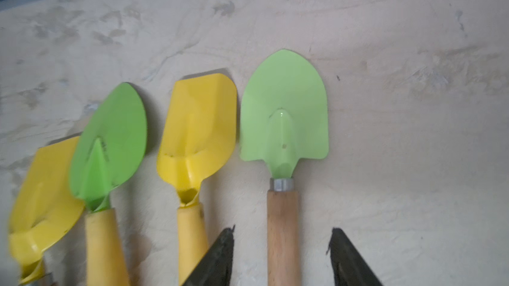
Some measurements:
How far off is the light green shovel at (283, 112) from whoever took this picture in centimeters?

15.9

